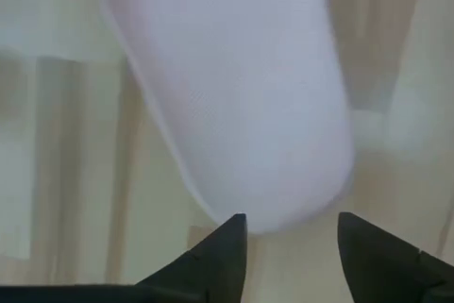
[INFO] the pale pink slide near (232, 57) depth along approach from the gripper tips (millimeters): 61
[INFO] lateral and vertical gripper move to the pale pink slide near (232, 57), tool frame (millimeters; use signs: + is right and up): [-26, 55]
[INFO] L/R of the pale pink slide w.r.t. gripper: left
